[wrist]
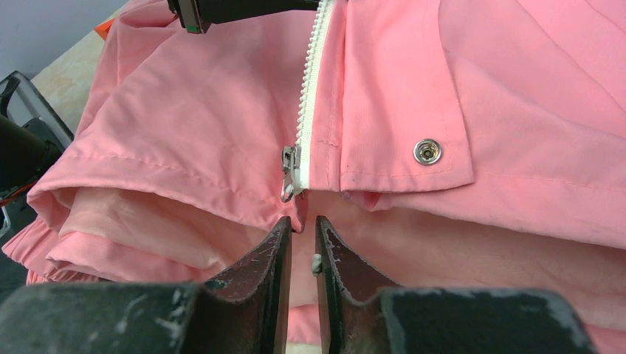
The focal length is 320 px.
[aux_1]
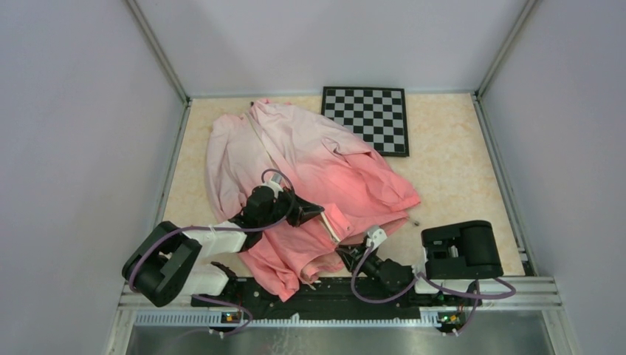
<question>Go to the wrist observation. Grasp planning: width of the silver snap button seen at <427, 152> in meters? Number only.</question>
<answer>0.010</answer>
